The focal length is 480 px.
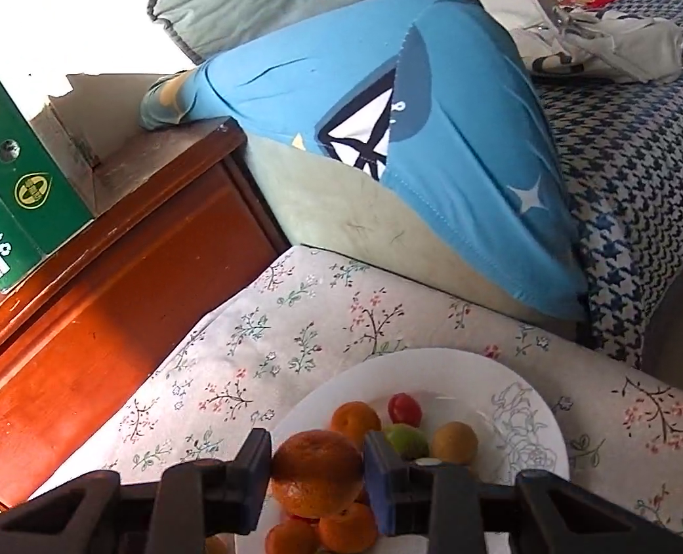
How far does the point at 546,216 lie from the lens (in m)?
0.280

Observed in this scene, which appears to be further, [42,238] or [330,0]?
[330,0]

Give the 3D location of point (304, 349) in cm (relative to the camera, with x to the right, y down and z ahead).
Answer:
(-3.1, 5.9, 40.0)

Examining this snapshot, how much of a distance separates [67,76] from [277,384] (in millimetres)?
658

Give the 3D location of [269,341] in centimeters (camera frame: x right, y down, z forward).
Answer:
(-6.4, 5.7, 43.1)

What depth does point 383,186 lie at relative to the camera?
1.060 ft

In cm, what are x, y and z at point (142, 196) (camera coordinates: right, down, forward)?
(-18.1, -7.7, 42.0)

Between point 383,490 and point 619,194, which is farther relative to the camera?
point 619,194

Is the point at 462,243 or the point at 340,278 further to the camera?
the point at 340,278

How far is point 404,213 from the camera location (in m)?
0.347

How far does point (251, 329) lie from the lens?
45.7 centimetres

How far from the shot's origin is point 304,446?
12.4 centimetres

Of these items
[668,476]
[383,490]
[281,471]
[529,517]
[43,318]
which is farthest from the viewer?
[43,318]

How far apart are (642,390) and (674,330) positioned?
484mm

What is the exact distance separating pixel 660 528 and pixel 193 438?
380mm

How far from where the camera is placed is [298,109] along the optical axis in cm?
35.4

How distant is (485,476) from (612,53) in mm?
410

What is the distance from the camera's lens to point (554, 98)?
0.454 metres

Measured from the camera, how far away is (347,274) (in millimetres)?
439

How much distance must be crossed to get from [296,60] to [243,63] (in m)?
0.087

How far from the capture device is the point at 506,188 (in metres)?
0.267

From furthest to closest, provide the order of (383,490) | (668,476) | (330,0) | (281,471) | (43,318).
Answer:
1. (330,0)
2. (43,318)
3. (668,476)
4. (281,471)
5. (383,490)

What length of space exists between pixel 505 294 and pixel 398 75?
0.157 metres
